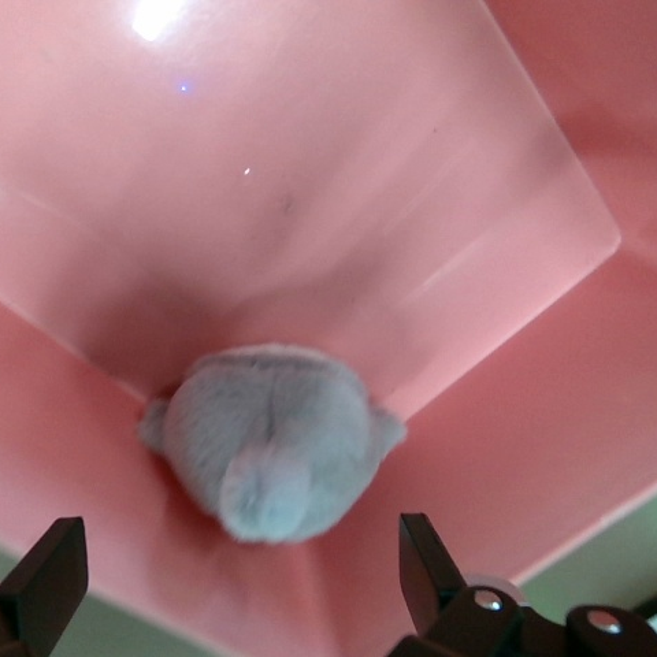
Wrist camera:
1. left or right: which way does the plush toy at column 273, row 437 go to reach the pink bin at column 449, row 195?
Right.
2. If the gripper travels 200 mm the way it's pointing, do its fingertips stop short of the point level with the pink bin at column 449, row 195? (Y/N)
N.
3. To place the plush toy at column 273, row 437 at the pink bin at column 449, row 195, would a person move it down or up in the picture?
Up.
